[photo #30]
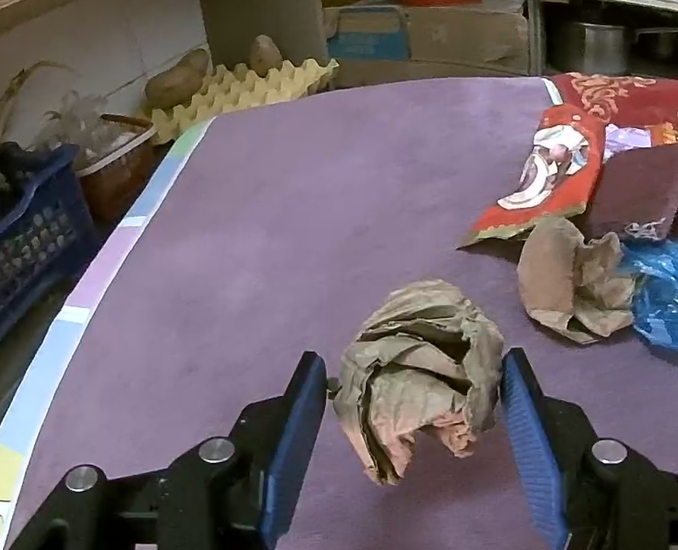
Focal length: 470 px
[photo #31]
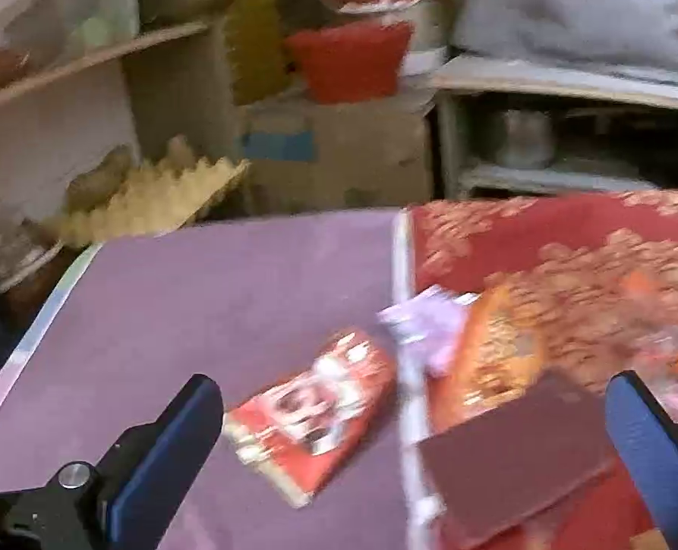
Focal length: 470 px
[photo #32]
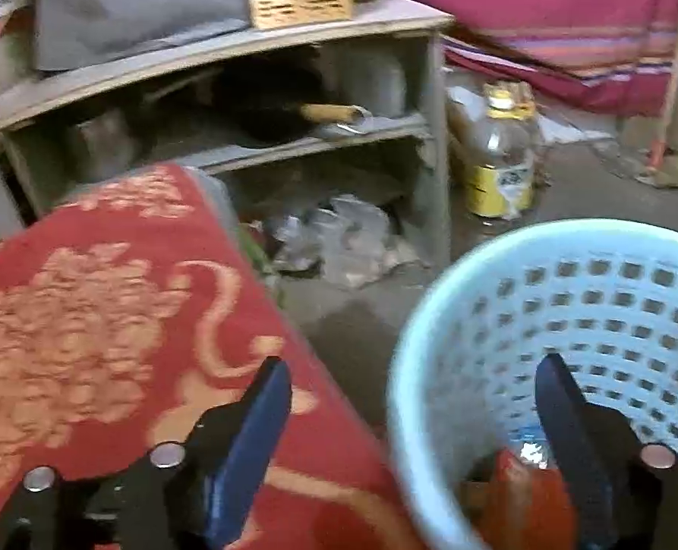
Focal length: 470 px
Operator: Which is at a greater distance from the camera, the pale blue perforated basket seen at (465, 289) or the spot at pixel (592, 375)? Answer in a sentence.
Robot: My answer is the spot at pixel (592, 375).
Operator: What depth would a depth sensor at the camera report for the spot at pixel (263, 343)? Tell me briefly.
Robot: 24.5 cm from the camera.
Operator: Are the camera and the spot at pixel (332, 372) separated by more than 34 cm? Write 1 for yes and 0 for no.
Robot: 1
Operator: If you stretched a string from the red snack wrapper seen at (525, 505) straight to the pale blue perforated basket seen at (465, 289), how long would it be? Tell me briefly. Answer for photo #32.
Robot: 14.6 cm or so.
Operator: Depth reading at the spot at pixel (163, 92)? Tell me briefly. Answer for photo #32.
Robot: Around 78.9 cm.
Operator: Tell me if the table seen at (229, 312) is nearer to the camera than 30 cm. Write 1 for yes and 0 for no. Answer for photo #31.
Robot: 0
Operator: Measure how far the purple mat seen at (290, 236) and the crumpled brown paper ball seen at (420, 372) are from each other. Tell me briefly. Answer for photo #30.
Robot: Just about 19.4 cm.
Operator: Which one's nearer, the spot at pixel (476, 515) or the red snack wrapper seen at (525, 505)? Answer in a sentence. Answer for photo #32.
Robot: The red snack wrapper seen at (525, 505) is nearer the lens.
